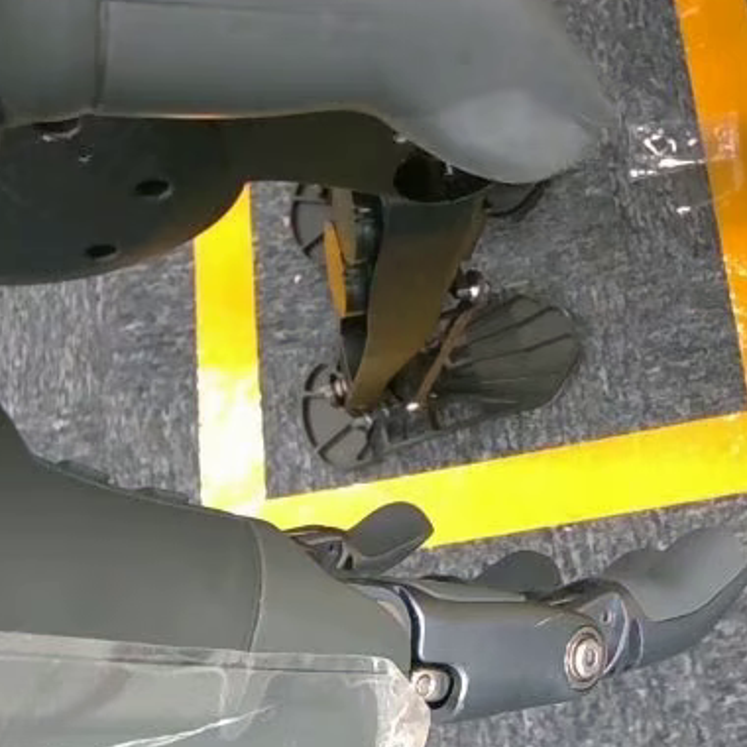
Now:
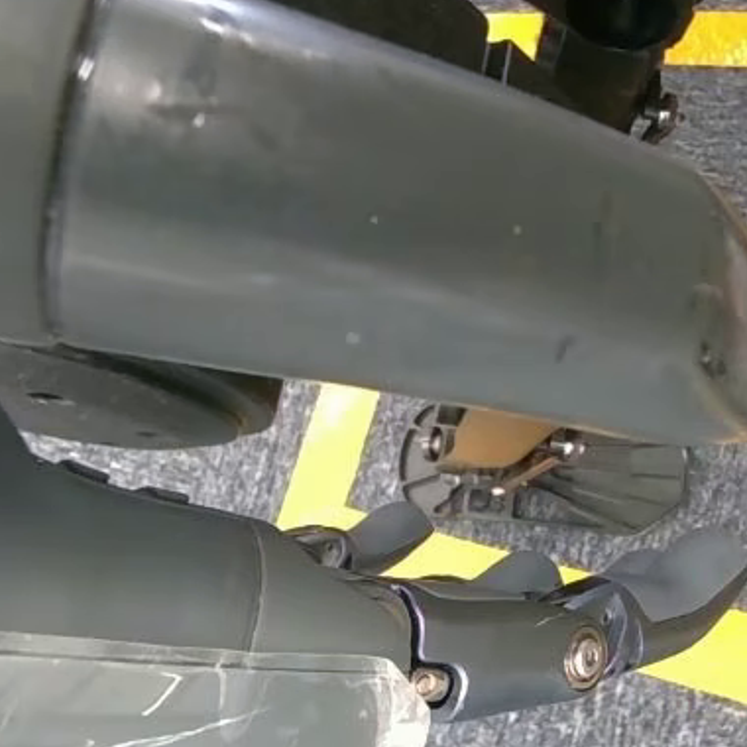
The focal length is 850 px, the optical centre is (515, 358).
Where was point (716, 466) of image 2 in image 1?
[597, 316]
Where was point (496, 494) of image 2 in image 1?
[411, 412]
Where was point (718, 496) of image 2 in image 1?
[608, 340]
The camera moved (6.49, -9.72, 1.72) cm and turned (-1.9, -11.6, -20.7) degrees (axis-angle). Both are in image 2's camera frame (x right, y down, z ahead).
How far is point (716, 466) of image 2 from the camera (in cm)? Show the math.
Same point in image 1: (597, 316)
Lens distortion: small
With the camera's turn undone = (597, 316) rotated by (1.9, 11.6, 20.7) degrees = (789, 351)
Disparity in y = 351 − 466 = -115 px
Pixels from centre = 351 − 358 = -7 px
Depth = (focal length × move down − pixels from centre × move ahead) / disparity = (850 × (-9.72) − (-7) × 1.72) / (-115) = (-8262 − (-12.04)) / (-115) = -8249.96 / (-115) = 71.7 cm
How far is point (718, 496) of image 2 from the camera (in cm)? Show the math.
Same point in image 1: (608, 340)
Lens distortion: small
With the camera's turn undone = (608, 340) rotated by (1.9, 11.6, 20.7) degrees = (790, 378)
Disparity in y = 378 − 496 = -118 px
Pixels from centre = 378 − 358 = 20 px
Depth = (focal length × move down − pixels from centre × move ahead) / disparity = (850 × (-9.72) − 20 × 1.72) / (-118) = (-8262 − 34.4) / (-118) = -8296.4 / (-118) = 70.3 cm
